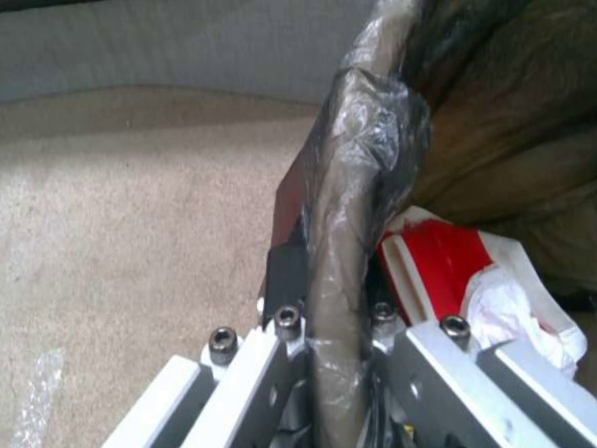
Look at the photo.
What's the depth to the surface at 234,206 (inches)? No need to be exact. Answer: about 22 in
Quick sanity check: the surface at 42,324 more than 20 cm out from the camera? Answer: yes
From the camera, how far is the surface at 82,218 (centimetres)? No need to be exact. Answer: about 56 cm
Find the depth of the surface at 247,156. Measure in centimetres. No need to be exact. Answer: about 59 cm
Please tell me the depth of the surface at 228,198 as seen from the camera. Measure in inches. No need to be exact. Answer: about 22 in
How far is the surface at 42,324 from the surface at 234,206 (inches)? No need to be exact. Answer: about 12 in
